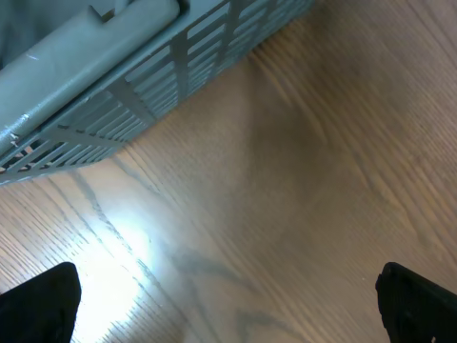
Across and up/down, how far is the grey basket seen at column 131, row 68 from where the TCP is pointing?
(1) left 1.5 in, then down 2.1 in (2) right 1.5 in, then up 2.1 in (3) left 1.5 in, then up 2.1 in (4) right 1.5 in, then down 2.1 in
(3)

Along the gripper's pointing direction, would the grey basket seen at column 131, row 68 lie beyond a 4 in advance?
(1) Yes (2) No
(2)

